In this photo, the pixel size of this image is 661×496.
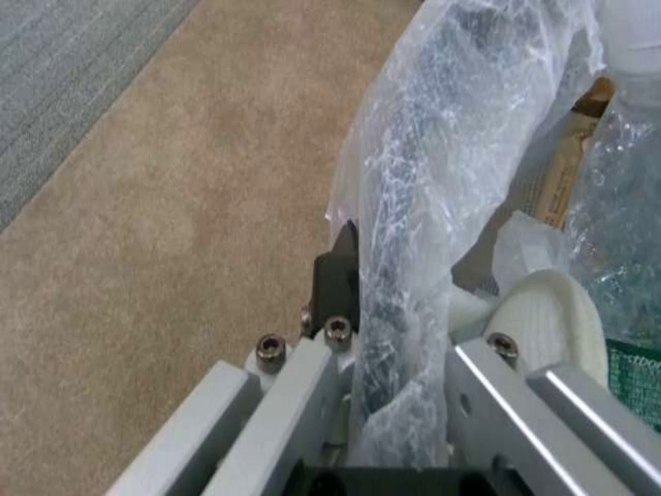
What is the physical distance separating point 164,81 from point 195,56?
8.3cm

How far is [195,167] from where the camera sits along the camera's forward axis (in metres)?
0.569

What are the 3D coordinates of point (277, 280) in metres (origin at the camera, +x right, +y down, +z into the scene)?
(-0.078, 0.035, 0.489)

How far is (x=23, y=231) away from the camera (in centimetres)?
48.2

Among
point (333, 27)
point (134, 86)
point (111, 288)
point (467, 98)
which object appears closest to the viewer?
point (467, 98)

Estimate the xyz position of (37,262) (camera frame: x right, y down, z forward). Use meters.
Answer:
(-0.406, 0.015, 0.463)

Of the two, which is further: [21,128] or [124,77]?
[124,77]

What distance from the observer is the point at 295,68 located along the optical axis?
0.722 m

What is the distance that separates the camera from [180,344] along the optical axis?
43.2 centimetres

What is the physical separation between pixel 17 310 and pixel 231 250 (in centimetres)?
27.1

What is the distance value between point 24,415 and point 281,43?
66.0 cm

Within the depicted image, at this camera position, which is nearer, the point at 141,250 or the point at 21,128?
the point at 141,250

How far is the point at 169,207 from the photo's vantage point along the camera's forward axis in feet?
1.728

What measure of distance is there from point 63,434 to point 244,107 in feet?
1.546

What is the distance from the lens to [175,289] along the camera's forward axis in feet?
1.528

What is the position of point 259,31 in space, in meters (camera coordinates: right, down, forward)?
(-0.164, -0.371, 0.772)

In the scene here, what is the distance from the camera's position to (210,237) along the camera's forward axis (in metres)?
0.509

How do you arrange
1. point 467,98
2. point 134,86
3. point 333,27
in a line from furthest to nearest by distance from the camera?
point 333,27 > point 134,86 > point 467,98

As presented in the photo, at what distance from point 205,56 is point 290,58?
7.04 inches

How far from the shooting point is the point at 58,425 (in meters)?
0.376

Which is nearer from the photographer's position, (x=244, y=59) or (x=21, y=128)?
(x=21, y=128)

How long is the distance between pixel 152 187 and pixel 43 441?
291 mm

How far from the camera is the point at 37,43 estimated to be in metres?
0.677
